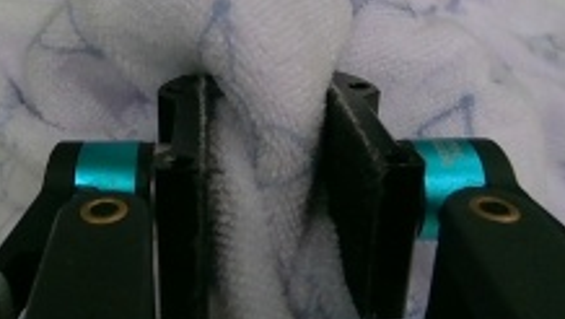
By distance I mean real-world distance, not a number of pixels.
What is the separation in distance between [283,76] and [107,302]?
2.15 inches

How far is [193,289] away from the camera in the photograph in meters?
0.086

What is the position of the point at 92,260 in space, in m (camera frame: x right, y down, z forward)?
(-0.021, 0.011, 0.060)

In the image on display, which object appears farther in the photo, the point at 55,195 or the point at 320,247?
the point at 320,247

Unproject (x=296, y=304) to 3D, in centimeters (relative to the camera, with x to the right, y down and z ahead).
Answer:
(0.2, 2.4, 10.0)

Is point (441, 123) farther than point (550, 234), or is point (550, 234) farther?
point (441, 123)

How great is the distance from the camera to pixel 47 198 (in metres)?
0.075

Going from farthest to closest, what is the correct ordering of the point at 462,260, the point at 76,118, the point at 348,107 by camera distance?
the point at 76,118 > the point at 348,107 > the point at 462,260

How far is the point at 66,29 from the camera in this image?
0.418ft

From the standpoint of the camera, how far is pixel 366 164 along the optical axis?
0.277 feet

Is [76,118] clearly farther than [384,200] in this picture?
Yes

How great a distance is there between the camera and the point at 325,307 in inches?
3.92

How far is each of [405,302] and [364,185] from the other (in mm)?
18

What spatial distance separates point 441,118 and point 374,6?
0.106 ft

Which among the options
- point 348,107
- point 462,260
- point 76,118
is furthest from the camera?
point 76,118

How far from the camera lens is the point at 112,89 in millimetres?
129

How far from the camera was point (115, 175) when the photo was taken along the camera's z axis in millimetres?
78

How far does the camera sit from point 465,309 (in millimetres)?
68

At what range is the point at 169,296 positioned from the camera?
86 millimetres

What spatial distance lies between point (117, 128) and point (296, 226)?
53 mm

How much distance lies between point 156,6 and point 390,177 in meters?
0.060

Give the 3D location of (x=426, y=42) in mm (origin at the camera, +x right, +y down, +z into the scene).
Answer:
(34, -28, 138)
